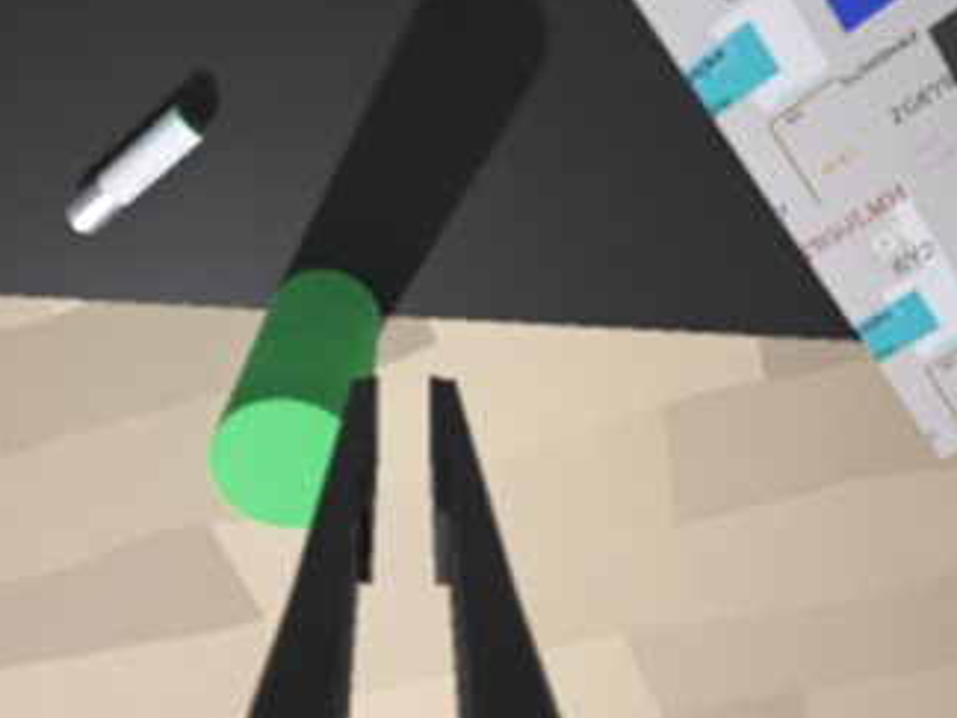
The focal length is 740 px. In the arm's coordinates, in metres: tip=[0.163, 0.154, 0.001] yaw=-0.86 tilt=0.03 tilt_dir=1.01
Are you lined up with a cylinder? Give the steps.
Cylinder: pixel (293, 397)
Where the gripper would land: (406, 242)
Error right in the picture ≈ -0.022 m
Error up in the picture ≈ -0.009 m
Picture right, in the arm's axes = (cos(yaw), sin(yaw)) = (cos(-0.86), sin(-0.86)) = (0.652, -0.758)
Picture up, in the arm's axes = (-sin(yaw), cos(yaw)) = (0.758, 0.652)
Move = error right × picture right + error up × picture up = -0.022 × (0.652, -0.758) + (-0.009) × (0.758, 0.652) = (-0.021, 0.011) m
Target = tip + move = (0.163, 0.154) + (-0.021, 0.011) = (0.142, 0.165) m
Length of the move = √((-0.021)² + 0.011²) = 0.024 m
Lined up (within 0.02 m)? 0.024 ≥ 0.02, so no
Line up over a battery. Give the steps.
Battery: pixel (134, 169)
Where the gripper would land: (406, 242)
Error right in the picture ≈ -0.072 m
Error up in the picture ≈ 0.024 m
Picture right, in the arm's axes = (cos(yaw), sin(yaw)) = (cos(-0.86), sin(-0.86)) = (0.652, -0.758)
Picture up, in the arm's axes = (-sin(yaw), cos(yaw)) = (0.758, 0.652)
Move = error right × picture right + error up × picture up = -0.072 × (0.652, -0.758) + 0.024 × (0.758, 0.652) = (-0.029, 0.070) m
Target = tip + move = (0.163, 0.154) + (-0.029, 0.070) = (0.134, 0.224) m
Length of the move = √((-0.029)² + 0.070²) = 0.076 m
Already lined up (within 0.02 m)? 0.076 ≥ 0.02, so no
